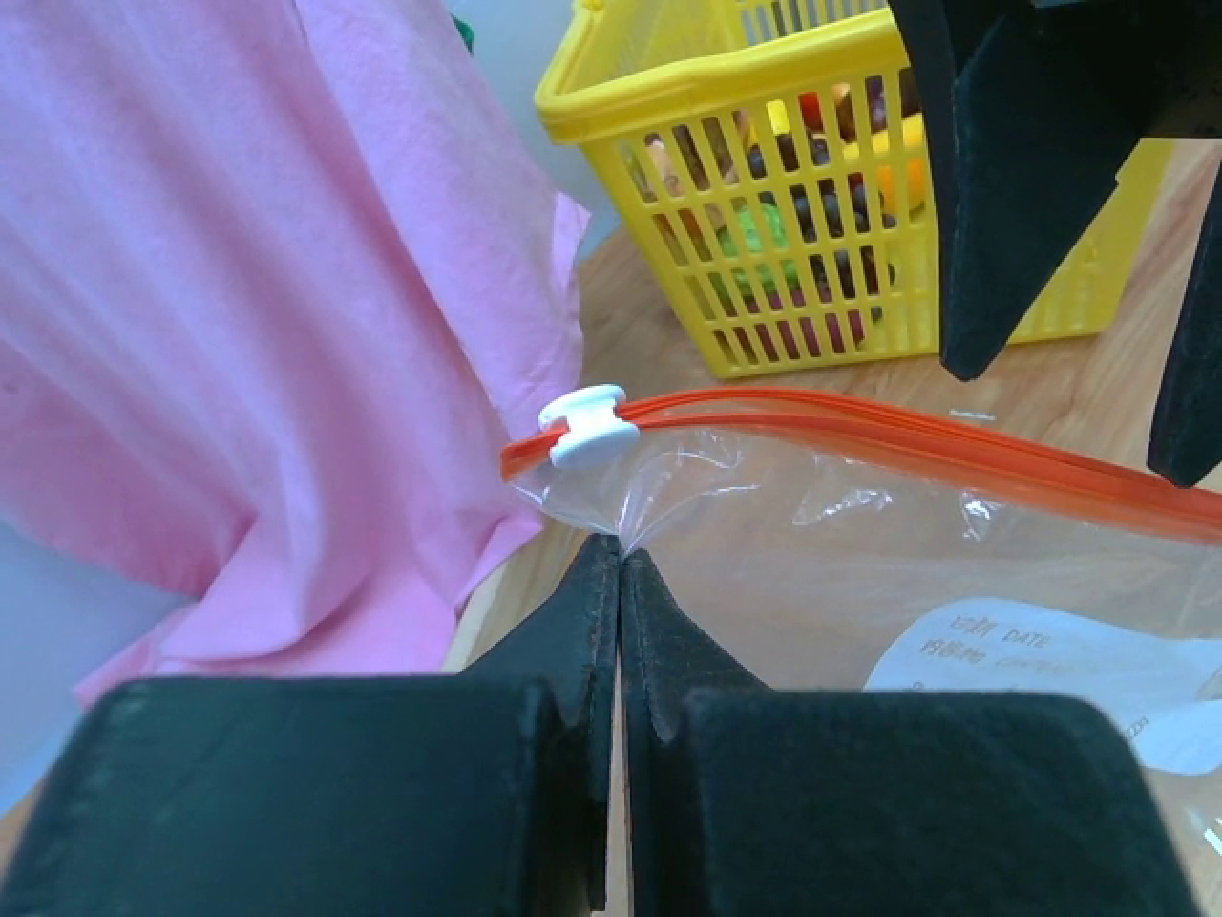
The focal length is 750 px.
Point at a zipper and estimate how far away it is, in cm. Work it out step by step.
Position in the image: (1012, 469)
Endpoints: (919, 477), (931, 417)
Span in the image = √((931 − 919)² + (477 − 417)²) = 61 px
Real span ≈ 1.2 cm
Distance = focal length × real span / span in the image = 750 × 1.2 / 61 = 14.8 cm
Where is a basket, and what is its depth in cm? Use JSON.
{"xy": [718, 113], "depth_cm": 35.7}
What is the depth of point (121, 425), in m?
0.459
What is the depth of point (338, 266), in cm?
32.1
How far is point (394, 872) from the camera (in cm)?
3.0
